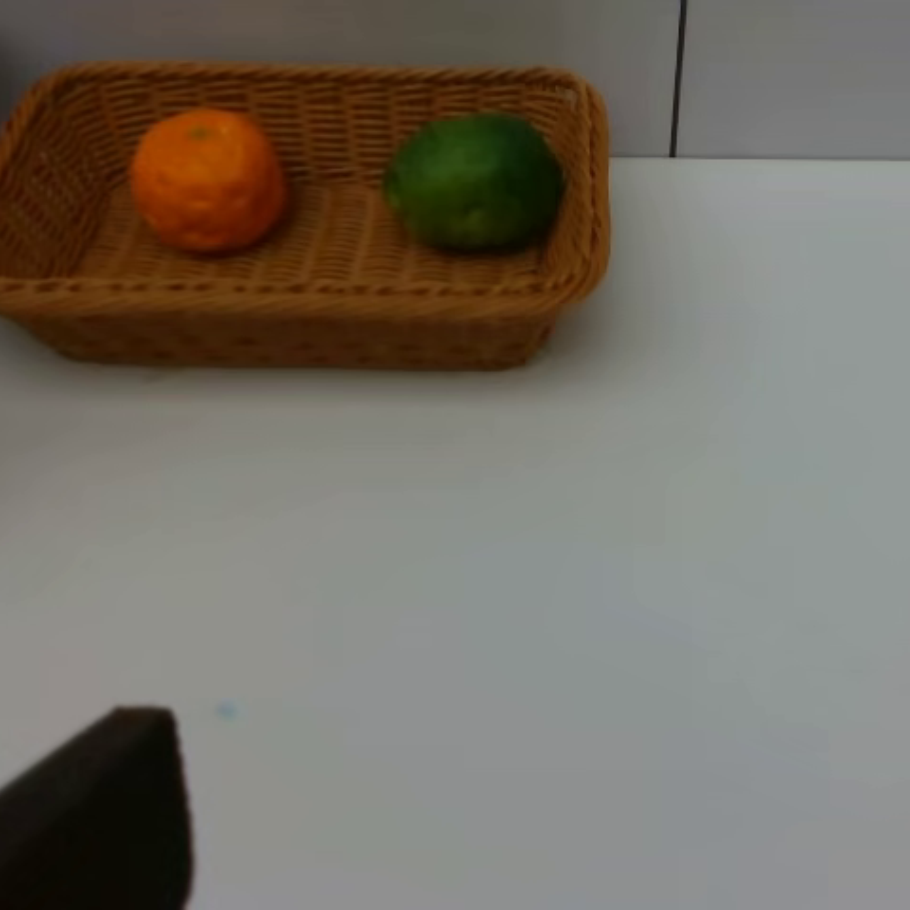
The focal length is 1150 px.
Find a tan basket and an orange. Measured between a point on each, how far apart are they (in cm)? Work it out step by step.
Tan basket: pixel (340, 292), depth ≈ 48.7 cm
Orange: pixel (209, 188), depth ≈ 55.6 cm
Offset across the image ≈ 9.7 cm
Depth offset = 55.6 - 48.7 = 6.9 cm
Total distance = √(offset across the image² + depth offset²) = √(9.7² + 6.9²) = 11.9 cm
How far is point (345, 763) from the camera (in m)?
0.41
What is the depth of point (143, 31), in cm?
62.1
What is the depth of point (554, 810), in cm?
39.8
